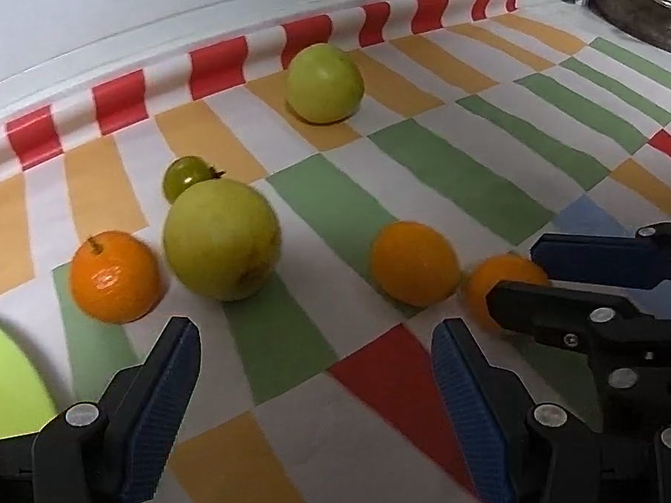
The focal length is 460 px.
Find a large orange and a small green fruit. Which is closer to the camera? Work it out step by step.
Large orange: pixel (116, 286), depth ≈ 16.9 cm
Small green fruit: pixel (327, 90), depth ≈ 26.7 cm
Depths: 16.9 < 26.7
Closer to the camera: large orange
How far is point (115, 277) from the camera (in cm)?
16.9
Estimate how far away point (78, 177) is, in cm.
26.2
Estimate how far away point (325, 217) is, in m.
0.227
